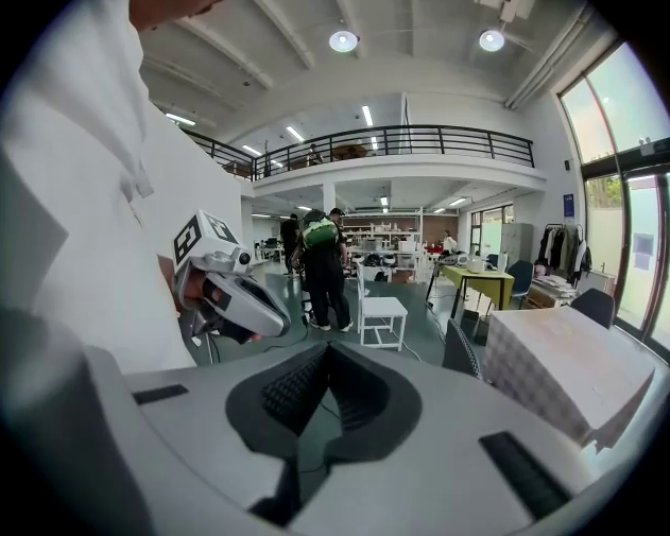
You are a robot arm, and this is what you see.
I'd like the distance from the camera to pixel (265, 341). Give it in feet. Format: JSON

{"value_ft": 5.3}

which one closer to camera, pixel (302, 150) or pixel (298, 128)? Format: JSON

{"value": "pixel (302, 150)"}

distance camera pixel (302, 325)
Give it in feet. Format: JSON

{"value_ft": 6.5}

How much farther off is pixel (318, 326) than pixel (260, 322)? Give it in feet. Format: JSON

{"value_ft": 5.9}

